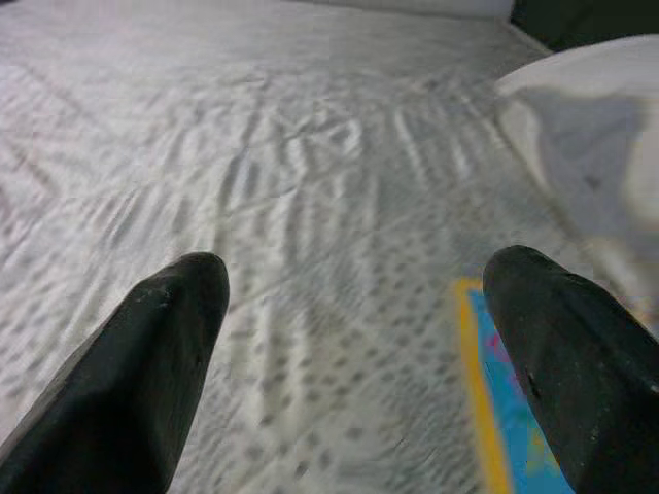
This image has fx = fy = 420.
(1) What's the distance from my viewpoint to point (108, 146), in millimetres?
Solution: I'd say 466 millimetres.
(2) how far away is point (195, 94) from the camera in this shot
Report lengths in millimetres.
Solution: Depth: 600 millimetres.
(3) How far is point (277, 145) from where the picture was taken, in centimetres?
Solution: The depth is 50.5 centimetres.
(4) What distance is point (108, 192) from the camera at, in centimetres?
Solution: I'd say 39.8 centimetres.
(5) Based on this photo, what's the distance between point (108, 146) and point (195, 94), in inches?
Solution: That's roughly 7.1 inches.
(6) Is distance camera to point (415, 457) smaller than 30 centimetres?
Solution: Yes.
